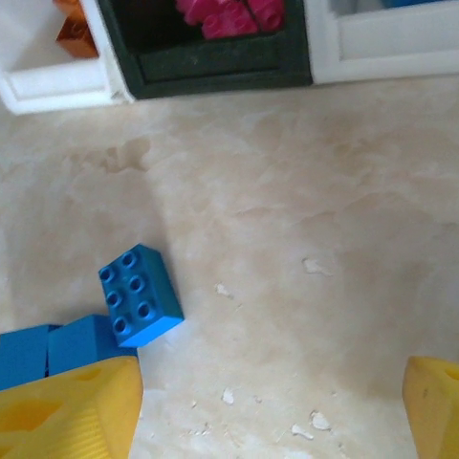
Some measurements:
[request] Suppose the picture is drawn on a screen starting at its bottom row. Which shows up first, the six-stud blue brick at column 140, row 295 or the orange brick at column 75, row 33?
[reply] the six-stud blue brick
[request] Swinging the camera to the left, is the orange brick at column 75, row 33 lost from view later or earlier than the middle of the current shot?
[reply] later
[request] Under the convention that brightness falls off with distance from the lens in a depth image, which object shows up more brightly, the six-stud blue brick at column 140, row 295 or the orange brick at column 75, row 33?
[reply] the six-stud blue brick
